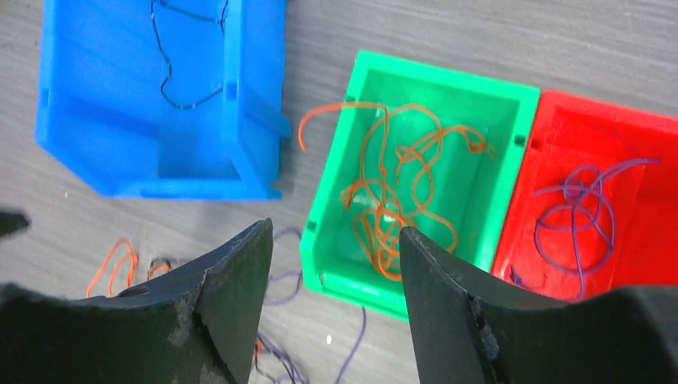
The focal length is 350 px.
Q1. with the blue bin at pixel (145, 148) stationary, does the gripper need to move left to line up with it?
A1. yes

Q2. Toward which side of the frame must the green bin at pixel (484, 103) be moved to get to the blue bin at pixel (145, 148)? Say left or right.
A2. left

